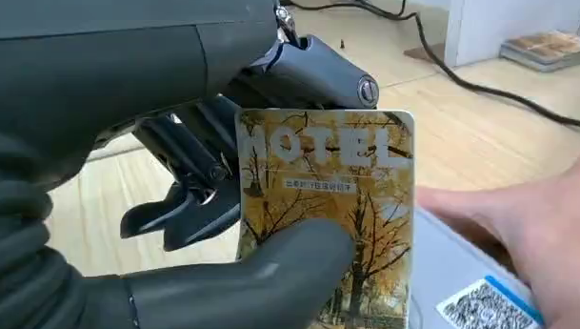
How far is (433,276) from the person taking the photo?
0.120 meters

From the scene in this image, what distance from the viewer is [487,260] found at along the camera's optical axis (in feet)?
0.401

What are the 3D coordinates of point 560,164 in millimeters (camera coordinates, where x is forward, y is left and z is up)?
(210, -150, 0)

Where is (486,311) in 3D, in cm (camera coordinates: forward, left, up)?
(10.6, -5.5, -4.1)

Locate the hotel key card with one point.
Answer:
(377,236)

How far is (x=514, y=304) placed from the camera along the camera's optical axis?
0.351ft

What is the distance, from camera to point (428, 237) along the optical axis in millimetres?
134

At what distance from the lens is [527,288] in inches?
4.38

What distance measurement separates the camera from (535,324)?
3.96 inches

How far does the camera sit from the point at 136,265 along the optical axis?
192 millimetres

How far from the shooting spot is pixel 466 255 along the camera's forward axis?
4.95 inches
